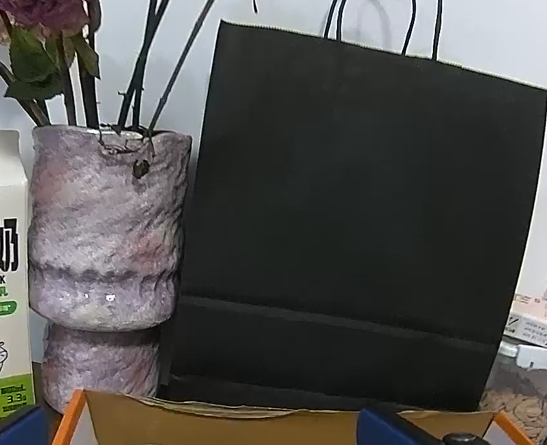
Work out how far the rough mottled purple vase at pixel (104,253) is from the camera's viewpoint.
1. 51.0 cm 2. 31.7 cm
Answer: 2.
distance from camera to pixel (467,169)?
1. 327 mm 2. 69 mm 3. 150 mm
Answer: 1.
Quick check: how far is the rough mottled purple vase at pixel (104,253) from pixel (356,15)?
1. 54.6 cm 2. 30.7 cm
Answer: 2.
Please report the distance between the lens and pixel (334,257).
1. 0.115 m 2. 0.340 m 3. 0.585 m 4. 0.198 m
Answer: 2.
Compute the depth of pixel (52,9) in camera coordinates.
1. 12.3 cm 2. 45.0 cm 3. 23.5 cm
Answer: 3.
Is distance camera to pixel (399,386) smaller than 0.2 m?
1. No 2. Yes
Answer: 1.
